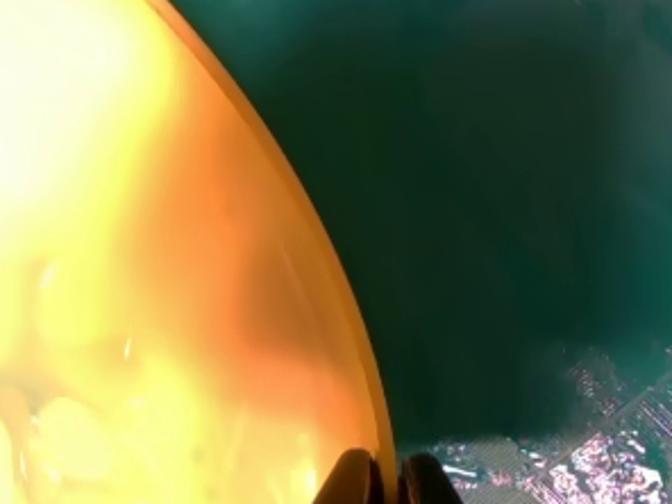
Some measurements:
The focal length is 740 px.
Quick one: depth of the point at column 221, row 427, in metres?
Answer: Approximately 0.112 metres.
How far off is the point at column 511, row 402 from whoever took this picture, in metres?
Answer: It's 0.103 metres away.
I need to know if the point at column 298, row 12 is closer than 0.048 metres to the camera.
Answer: No.
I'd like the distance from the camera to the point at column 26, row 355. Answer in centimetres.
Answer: Somewhere near 11.7 centimetres.
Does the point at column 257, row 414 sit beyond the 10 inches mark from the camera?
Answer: No.
